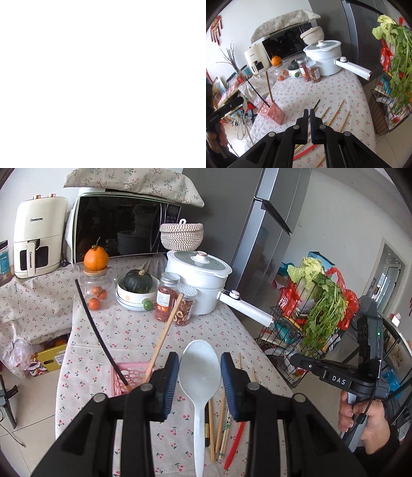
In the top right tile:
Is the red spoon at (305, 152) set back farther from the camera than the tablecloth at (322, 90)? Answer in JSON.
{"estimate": false}
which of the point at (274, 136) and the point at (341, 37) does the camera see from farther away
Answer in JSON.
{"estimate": "point at (341, 37)"}
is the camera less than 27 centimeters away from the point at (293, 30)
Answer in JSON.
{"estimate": false}
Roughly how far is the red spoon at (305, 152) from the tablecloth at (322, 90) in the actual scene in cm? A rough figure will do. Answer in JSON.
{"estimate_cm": 30}
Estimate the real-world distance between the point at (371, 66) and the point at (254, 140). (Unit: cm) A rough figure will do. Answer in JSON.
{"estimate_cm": 104}
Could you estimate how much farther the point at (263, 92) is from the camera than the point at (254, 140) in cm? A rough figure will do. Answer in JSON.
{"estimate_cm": 47}
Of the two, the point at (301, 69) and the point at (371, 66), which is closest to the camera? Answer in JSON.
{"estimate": "point at (301, 69)"}
